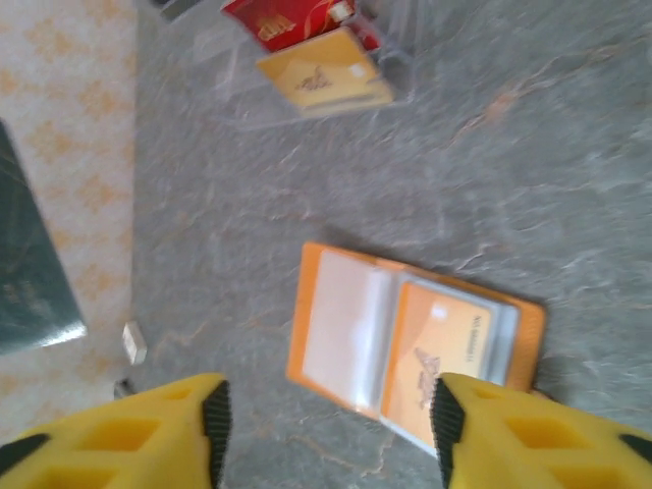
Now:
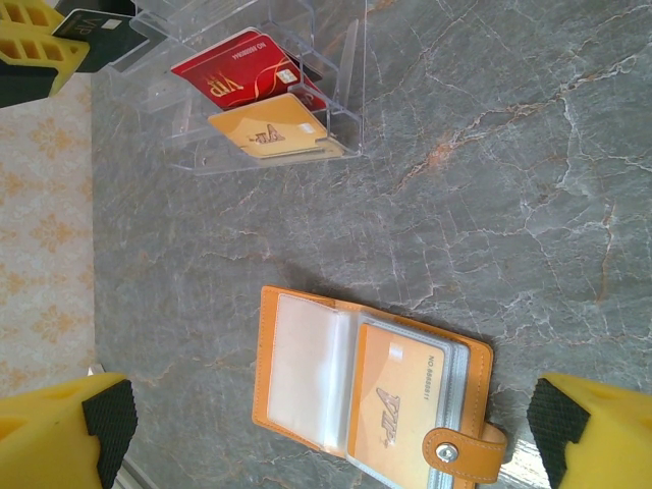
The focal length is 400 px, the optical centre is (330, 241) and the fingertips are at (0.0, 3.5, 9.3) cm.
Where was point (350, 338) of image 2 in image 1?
[390, 299]
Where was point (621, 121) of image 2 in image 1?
out of view
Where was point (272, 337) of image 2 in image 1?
[311, 294]
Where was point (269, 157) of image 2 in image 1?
[315, 106]
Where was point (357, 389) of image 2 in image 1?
[394, 350]
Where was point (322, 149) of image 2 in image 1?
[372, 95]
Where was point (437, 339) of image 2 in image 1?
[485, 300]
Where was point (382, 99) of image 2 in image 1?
[439, 48]
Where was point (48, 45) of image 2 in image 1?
out of view
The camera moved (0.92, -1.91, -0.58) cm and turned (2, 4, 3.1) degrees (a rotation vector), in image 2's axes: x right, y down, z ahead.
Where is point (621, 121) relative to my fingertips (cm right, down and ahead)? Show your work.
In image 1: out of view, so can't triangulate
Depth ~ 16.0 cm
Right of the camera ~ 11.8 cm
Down from the camera ~ -4.8 cm
Offset = (right, down, depth) - fingertips = (11.8, -4.8, 16.0) - (0.0, 3.5, 9.3) = (11.8, -8.3, 6.7) cm
If I closed now, would that point be between the fingertips? no
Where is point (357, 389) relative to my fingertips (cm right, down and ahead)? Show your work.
In image 1: (394, 350)
Lens distortion: small
Without the rotation = (394, 350) rotated by (-2, -4, -3.1) degrees = (372, 361)
Shift in y = 361 - 389 = -28 px
Pixels from centre = 361 - 241 = 120 px
Depth = (focal length * move down - pixels from centre * move ahead) / shift = (400 * (-1.91) - 120 * (-0.58)) / (-28) = (-764 - (-69.6)) / (-28) = -694.4 / (-28) = 24.8 cm
Right of the camera = (x - centre x) * depth / focal length = (357 - 330) * 24.8 / 400 = 1.7 cm
Down from the camera = (y - centre y) * depth / focal length = (389 - 241) * 24.8 / 400 = 9.2 cm
Offset = (right, down, depth) - fingertips = (1.7, 9.2, 24.8) - (0.0, 3.5, 9.3) = (1.7, 5.7, 15.5) cm
If I closed now, would that point be between the fingertips? no
